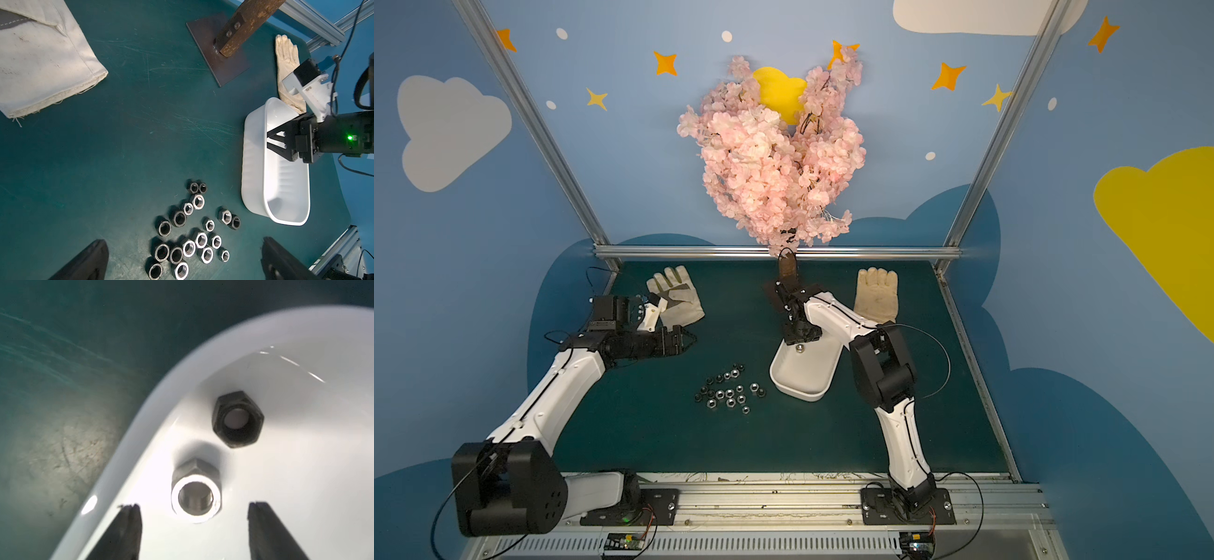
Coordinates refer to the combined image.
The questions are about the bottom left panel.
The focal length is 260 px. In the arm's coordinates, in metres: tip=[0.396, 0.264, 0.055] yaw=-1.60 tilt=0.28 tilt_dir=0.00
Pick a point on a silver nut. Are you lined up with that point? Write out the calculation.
Silver nut: pixel (195, 496)
Where the gripper would land: (198, 487)
Gap right in the picture ≈ -0.002 m
Gap up in the picture ≈ -0.004 m
Picture right, in the arm's axes = (cos(yaw), sin(yaw)) = (cos(-1.60), sin(-1.60)) = (-0.029, -1.000)
Picture up, in the arm's axes = (-sin(yaw), cos(yaw)) = (1.000, -0.029)
Move = gap right × picture right + gap up × picture up = -0.002 × (-0.029, -1.000) + (-0.004) × (1.000, -0.029) = (-0.004, 0.002) m
New position = tip + move = (0.396, 0.264) + (-0.004, 0.002) = (0.392, 0.266) m
Length of the move = √((-0.004)² + 0.002²) = 0.004 m
Lined up (within 0.02 m)? 0.004 < 0.02, so yes
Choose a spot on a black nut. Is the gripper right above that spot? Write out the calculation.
Black nut: pixel (238, 420)
Where the gripper would land: (198, 487)
Gap right in the picture ≈ 0.018 m
Gap up in the picture ≈ 0.031 m
Picture right, in the arm's axes = (cos(yaw), sin(yaw)) = (cos(-1.60), sin(-1.60)) = (-0.029, -1.000)
Picture up, in the arm's axes = (-sin(yaw), cos(yaw)) = (1.000, -0.029)
Move = gap right × picture right + gap up × picture up = 0.018 × (-0.029, -1.000) + 0.031 × (1.000, -0.029) = (0.030, -0.019) m
New position = tip + move = (0.396, 0.264) + (0.030, -0.019) = (0.426, 0.245) m
Length of the move = √(0.030² + (-0.019)²) = 0.036 m
Lined up (within 0.02 m)? 0.036 ≥ 0.02, so no
